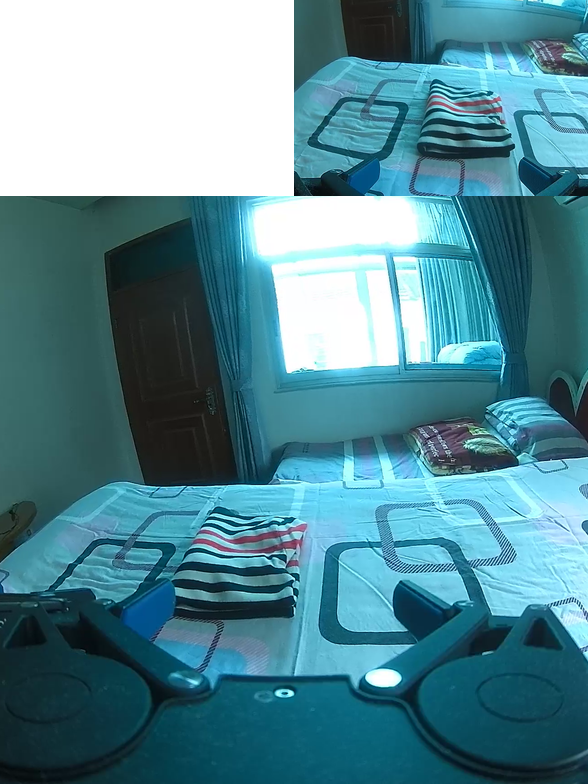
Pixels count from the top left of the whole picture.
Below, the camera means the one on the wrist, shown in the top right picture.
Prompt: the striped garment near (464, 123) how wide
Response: Approx. 222 mm.

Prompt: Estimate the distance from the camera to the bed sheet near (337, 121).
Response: Approx. 562 mm.

